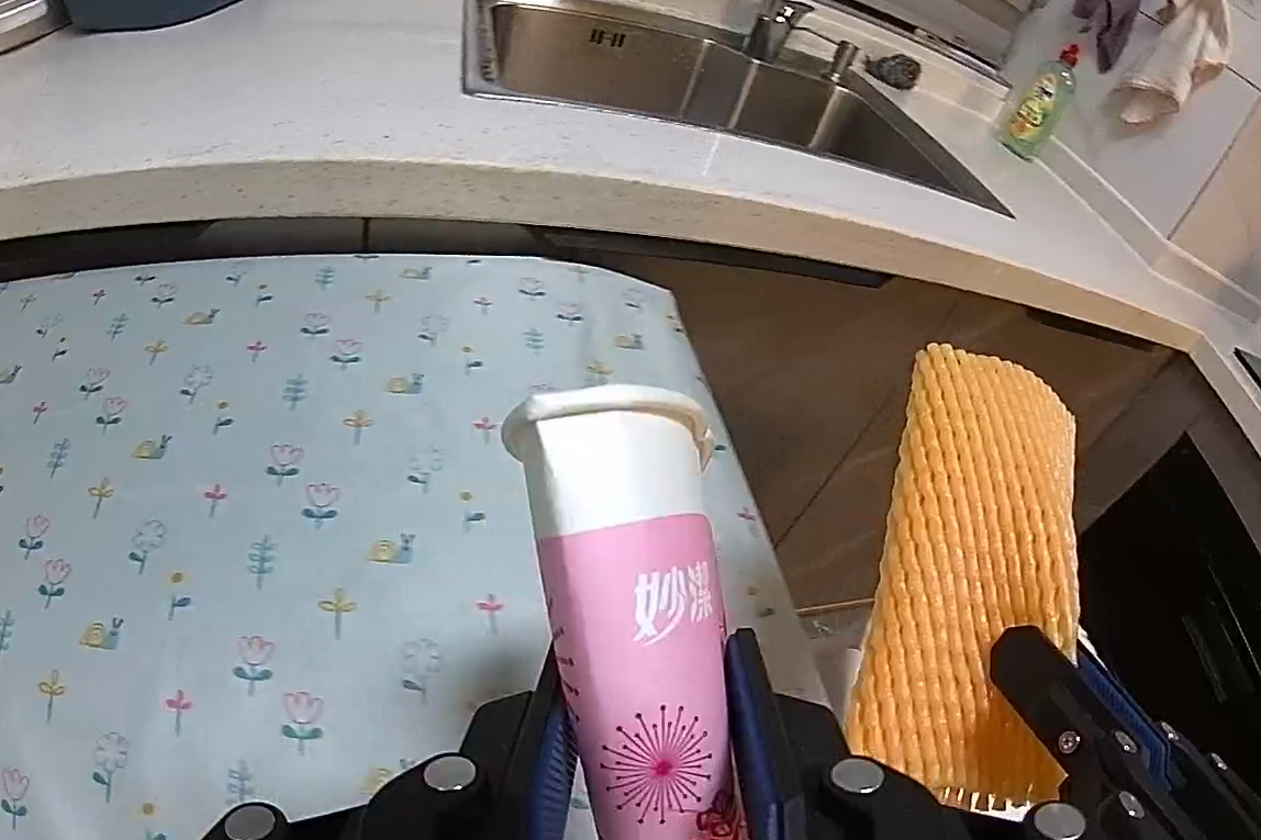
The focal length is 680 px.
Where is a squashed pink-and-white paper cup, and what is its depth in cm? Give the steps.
Position in the image: (610, 458)
Edge pixels: (562, 680), (722, 641)
Size in the image = sqrt((722 - 562)**2 + (680 - 641)**2) = 165 px
Real size ~ 2.5 cm
Depth = focal length * real size / size in the image = 680 * 2.5 / 165 = 10.3 cm
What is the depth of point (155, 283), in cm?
32.4
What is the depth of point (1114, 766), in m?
0.102
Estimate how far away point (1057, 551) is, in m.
0.164
